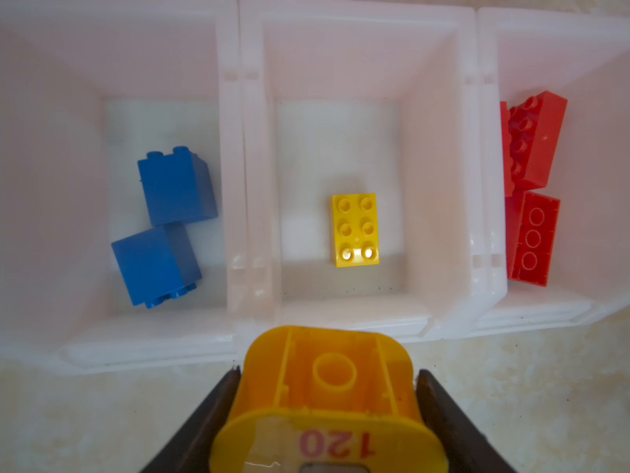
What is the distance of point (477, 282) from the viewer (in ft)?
0.435

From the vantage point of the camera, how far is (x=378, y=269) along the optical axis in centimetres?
20.7

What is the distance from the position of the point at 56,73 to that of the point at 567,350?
16.69 inches

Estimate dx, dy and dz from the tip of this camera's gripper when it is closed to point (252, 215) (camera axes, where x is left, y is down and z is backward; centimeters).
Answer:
(3.3, -5.9, -3.1)

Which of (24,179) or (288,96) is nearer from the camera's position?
(24,179)

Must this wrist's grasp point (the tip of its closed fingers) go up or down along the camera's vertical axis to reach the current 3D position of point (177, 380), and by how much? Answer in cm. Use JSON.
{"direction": "down", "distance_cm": 5.0}

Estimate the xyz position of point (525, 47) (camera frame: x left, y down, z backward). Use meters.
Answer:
(-0.123, -0.103, -0.146)

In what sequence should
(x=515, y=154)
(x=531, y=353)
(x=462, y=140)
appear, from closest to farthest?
1. (x=462, y=140)
2. (x=515, y=154)
3. (x=531, y=353)

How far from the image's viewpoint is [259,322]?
137 mm

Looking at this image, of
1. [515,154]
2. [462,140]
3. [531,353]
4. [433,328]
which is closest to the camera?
[462,140]

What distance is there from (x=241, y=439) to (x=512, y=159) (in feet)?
0.742

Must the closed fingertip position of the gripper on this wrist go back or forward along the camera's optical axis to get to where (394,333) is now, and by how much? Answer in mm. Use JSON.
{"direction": "forward", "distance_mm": 78}

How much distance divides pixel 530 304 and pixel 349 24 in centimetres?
19.9

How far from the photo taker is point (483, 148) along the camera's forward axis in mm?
132

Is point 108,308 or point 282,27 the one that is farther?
point 108,308

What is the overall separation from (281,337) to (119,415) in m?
0.195

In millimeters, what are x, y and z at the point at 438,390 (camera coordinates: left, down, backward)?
(-37, 43, -79)

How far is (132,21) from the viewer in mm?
130

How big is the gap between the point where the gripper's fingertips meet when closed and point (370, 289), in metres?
0.120

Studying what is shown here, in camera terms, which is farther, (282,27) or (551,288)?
(551,288)

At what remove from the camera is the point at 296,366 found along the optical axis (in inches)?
3.08

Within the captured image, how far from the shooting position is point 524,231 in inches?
7.59

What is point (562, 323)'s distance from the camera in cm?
18.8

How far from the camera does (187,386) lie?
0.204 m

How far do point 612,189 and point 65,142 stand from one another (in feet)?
1.134

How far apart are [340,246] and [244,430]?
0.425ft

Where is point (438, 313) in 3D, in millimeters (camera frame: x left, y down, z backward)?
(-77, 44, -161)
